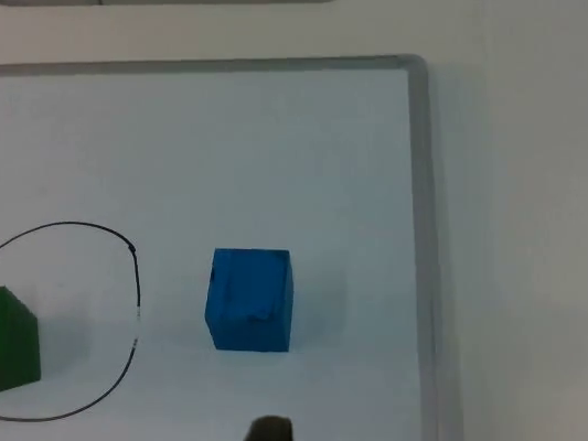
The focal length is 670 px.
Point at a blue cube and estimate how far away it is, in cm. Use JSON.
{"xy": [248, 298], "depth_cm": 41.3}
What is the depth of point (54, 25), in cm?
65.6
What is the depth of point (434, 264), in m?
0.476
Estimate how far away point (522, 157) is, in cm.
52.3
